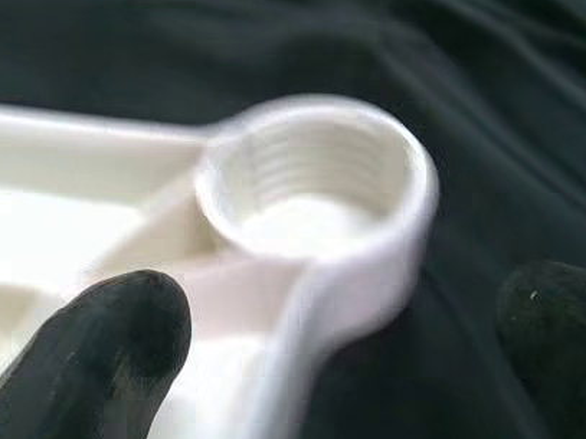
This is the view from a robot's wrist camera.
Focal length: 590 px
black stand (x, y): not in the image
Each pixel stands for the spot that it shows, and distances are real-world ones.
line length point (82, 148) to point (314, 0): 12.2 cm
point (395, 366) distance from viewpoint: 13.0 cm
